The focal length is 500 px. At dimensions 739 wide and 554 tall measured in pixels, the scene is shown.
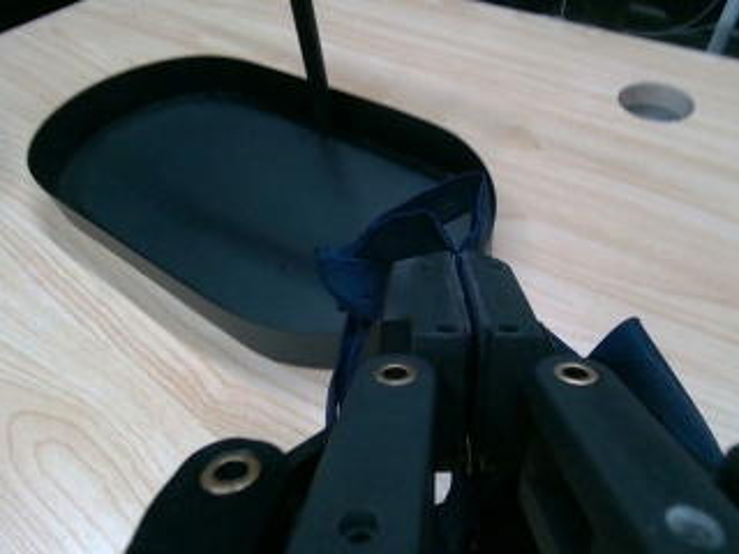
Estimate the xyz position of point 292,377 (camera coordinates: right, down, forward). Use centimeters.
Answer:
(-3.3, 4.4, 22.3)

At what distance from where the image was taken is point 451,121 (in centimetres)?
33.5

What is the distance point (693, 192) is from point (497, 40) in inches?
8.45

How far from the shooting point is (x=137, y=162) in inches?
13.31

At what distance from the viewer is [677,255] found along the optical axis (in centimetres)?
23.9

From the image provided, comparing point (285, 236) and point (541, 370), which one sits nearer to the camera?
point (541, 370)

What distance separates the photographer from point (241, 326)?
215 mm

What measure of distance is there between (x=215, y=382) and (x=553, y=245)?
17.5 cm

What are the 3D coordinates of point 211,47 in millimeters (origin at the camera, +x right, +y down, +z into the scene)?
(-135, -198, 444)

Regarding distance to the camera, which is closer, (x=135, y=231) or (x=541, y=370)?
(x=541, y=370)

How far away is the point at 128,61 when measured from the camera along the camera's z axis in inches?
17.38

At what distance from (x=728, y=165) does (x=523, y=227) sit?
0.14 meters

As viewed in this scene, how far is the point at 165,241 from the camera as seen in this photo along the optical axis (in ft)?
0.94

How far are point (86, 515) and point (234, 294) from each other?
0.351 ft

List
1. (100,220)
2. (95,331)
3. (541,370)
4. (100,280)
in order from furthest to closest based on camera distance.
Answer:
1. (100,220)
2. (100,280)
3. (95,331)
4. (541,370)

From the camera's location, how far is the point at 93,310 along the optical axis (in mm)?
262

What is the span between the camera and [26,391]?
23.6 centimetres

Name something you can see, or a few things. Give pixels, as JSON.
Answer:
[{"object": "dark blue strap", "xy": [412, 236]}]
